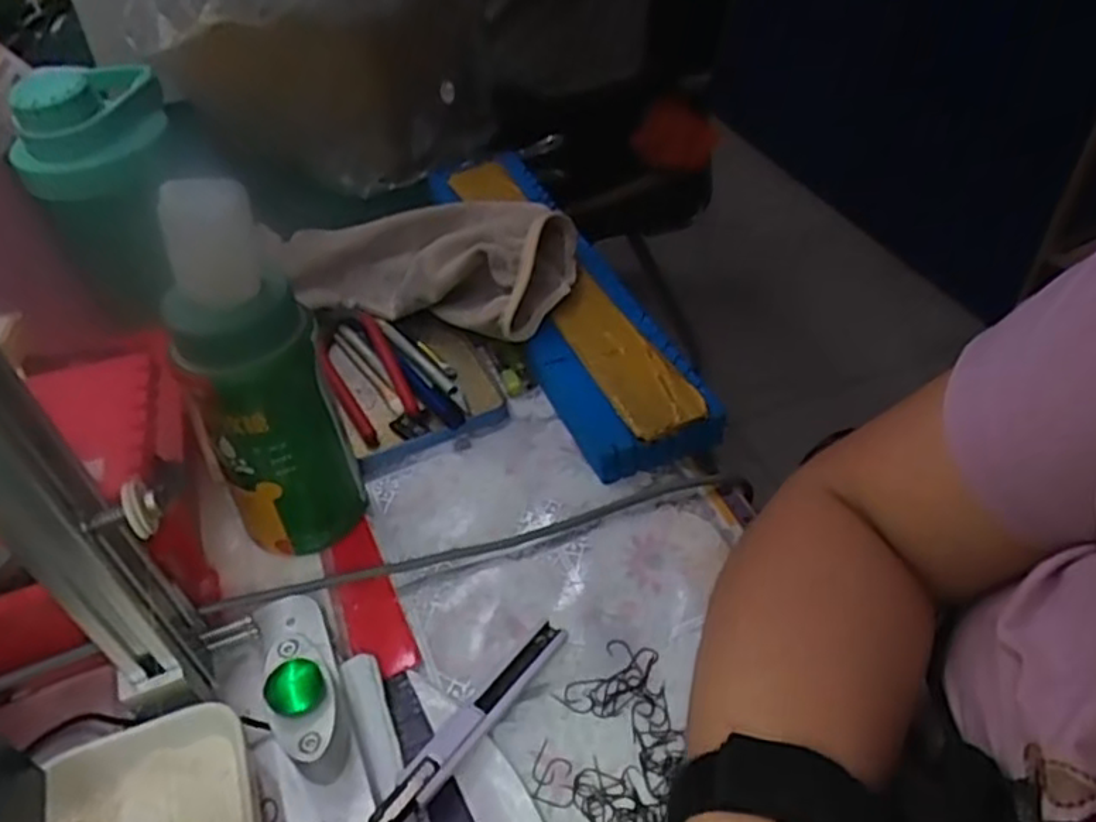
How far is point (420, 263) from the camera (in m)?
0.518
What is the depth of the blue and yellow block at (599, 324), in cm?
55.7
